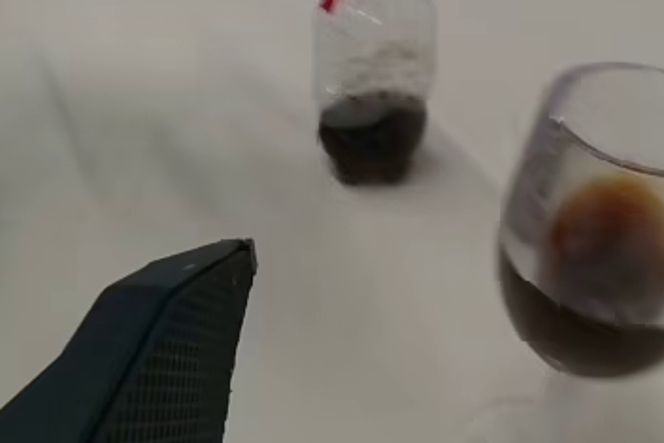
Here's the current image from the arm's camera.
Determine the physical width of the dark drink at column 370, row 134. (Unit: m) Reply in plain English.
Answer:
To fit around the dark drink at column 370, row 134, the fingers should spread 0.060 metres.
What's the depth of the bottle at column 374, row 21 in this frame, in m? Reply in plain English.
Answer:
The bottle at column 374, row 21 sits 0.394 metres from the camera.
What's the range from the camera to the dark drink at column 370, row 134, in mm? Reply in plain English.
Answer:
The z-distance from the camera to the dark drink at column 370, row 134 is 425 millimetres.
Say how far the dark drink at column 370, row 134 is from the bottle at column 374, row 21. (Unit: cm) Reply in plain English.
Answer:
The real-world distance between the dark drink at column 370, row 134 and the bottle at column 374, row 21 is approximately 6.6 centimetres.
